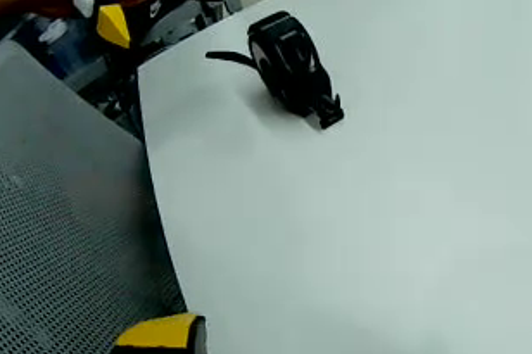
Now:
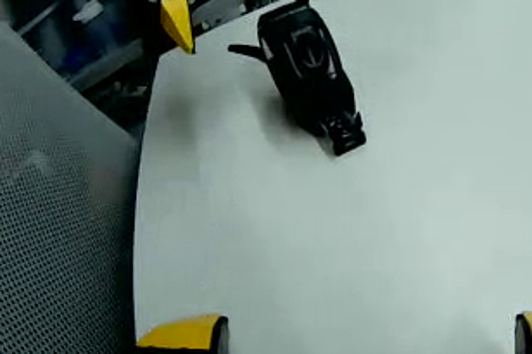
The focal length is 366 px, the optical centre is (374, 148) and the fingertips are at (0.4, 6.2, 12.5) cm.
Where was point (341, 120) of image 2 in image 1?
[322, 102]
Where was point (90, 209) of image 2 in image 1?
[115, 204]
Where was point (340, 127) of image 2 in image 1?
[323, 107]
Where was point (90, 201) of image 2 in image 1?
[113, 196]
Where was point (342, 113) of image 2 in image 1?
[322, 96]
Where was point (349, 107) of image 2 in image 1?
[327, 92]
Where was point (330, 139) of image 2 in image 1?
[317, 115]
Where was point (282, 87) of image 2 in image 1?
[271, 82]
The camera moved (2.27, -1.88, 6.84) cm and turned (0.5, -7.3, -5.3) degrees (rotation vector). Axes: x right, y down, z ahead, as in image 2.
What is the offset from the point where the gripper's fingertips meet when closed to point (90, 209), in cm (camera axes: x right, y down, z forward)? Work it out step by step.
Same point in image 1: (115, 204)
Lens distortion: too large to triangulate
Estimated depth ≈ 21.6 cm
Right of the camera ≈ -21.8 cm
Down from the camera ≈ 4.7 cm
Offset = (right, down, depth) − fingertips = (-21.8, 4.7, 21.6) − (0.4, 6.2, 12.5) = (-22.2, -1.5, 9.1) cm
Would the fingertips close on that exact spot? no
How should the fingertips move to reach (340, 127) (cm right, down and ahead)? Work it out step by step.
Same point in image 1: (323, 107)
Lens distortion: small
Corrected for the turn = (323, 107) rotated by (-0.5, 7.3, 5.3) degrees = (374, 108)
Parallax in x = 374 − 340 = 34 px
Pixels from centre = 374 − 374 = 0 px
Depth = (focal length × move right − pixels from centre × move ahead) ÷ parallax = (366 × 2.27 − 0 × 6.84) ÷ 34 = (830.82 − 0) ÷ 34 = 830.82 ÷ 34 = 24.4 cm
Right of the camera = (x − centre x) × depth ÷ focal length = (340 − 374) × 24.4 ÷ 366 = -2.3 cm
Down from the camera = (y − centre y) × depth ÷ focal length = (127 − 148) × 24.4 ÷ 366 = -1.4 cm
Offset = (right, down, depth) − fingertips = (-2.3, -1.4, 24.4) − (0.4, 6.2, 12.5) = (-2.7, -7.6, 11.9) cm
Would the fingertips close on that exact spot? no
